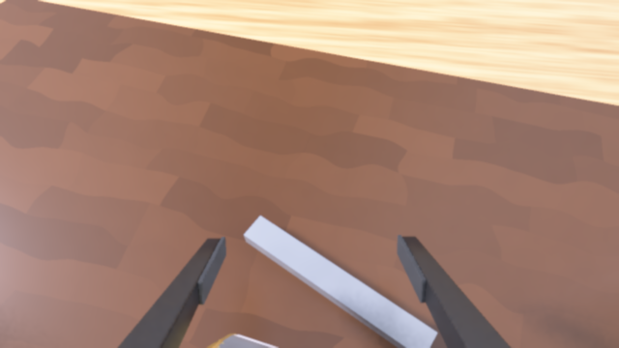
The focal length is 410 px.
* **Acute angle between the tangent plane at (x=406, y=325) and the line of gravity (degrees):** 90 degrees
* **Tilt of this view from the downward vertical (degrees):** 33 degrees
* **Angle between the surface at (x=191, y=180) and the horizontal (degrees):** 0 degrees
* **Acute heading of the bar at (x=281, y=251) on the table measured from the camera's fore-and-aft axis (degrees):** 53 degrees
